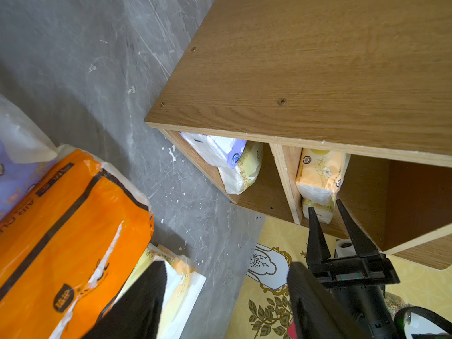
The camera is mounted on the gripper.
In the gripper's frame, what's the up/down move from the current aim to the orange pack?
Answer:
Down by 19 mm.
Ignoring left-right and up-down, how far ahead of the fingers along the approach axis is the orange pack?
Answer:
6 mm.
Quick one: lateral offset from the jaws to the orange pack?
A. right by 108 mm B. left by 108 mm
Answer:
B
